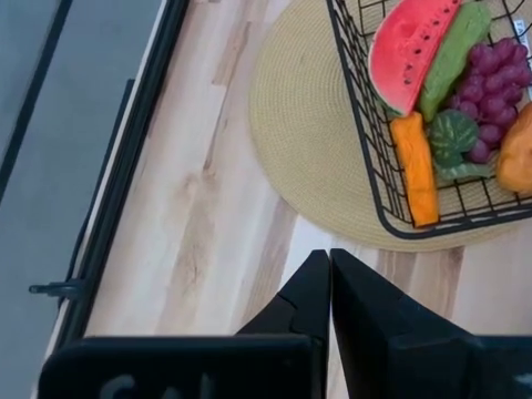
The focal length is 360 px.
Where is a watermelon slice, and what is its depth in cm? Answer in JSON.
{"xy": [412, 29], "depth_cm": 35.8}
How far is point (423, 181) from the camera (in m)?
0.348
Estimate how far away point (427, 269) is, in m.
0.361
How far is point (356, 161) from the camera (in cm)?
39.8
